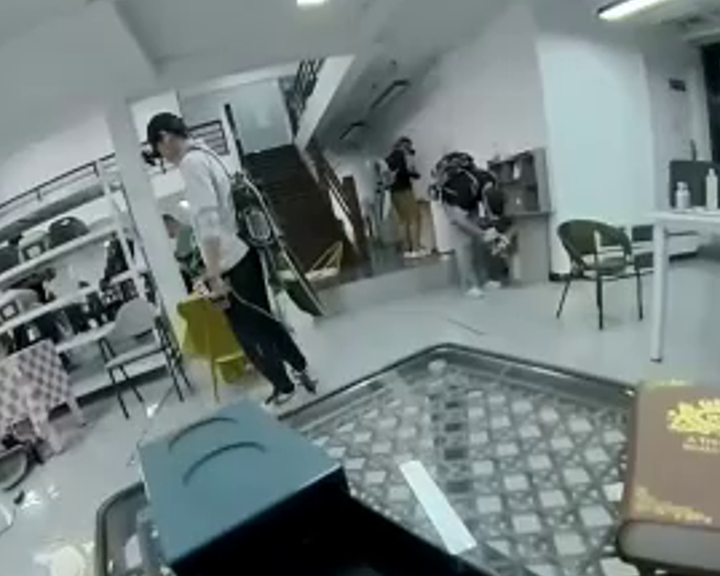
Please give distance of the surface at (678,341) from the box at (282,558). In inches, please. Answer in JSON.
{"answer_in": 103.5}

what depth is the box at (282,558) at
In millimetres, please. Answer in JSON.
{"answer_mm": 266}

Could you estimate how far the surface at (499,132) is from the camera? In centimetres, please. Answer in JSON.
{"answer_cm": 439.9}

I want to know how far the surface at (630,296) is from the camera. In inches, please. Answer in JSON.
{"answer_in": 120.9}

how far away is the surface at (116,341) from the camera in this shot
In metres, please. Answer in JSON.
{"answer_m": 3.152}

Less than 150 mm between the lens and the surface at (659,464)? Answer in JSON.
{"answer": false}

